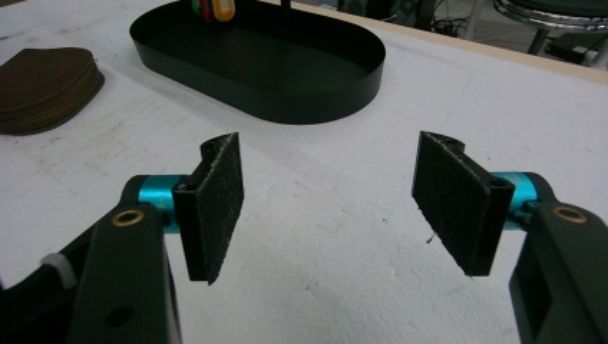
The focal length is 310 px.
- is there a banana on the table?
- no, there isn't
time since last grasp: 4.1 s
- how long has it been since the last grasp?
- 4.1 s
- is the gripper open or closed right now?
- it's open, with a wide gap between the two fingers.
- Give the depth of the tray at <287, 70> relative to the camera.
- 12.7 inches.
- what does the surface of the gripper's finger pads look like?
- the pads look dark and rough, with a fuzzy, speckled texture.
